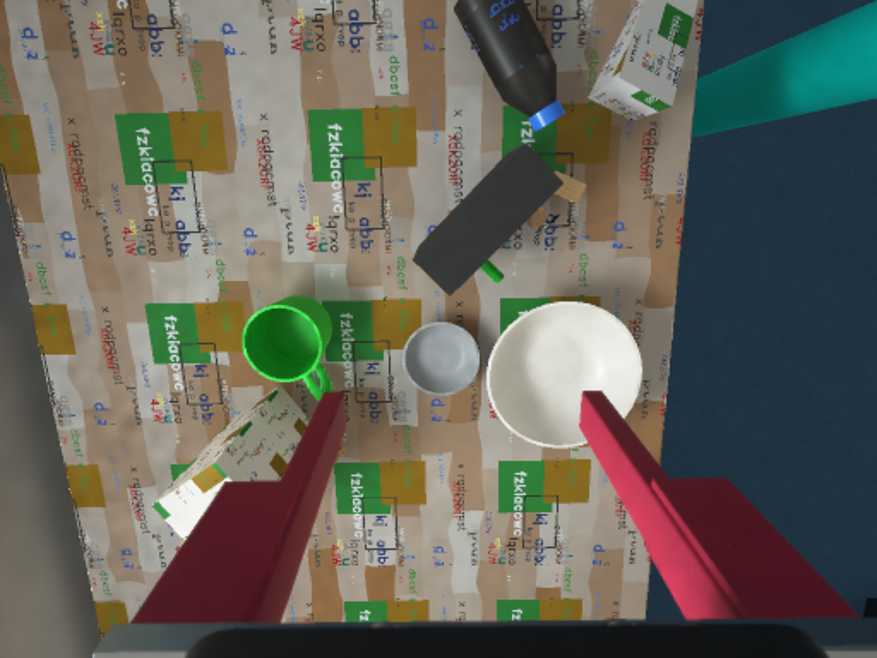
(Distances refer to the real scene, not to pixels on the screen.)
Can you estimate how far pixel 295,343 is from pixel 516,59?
0.34 metres
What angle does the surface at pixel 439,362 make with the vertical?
90 deg
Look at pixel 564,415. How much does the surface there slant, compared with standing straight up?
42 deg
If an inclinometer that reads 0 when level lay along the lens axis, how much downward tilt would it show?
75 deg
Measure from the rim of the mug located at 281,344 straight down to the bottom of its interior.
0.06 metres
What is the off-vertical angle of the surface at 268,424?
0 deg
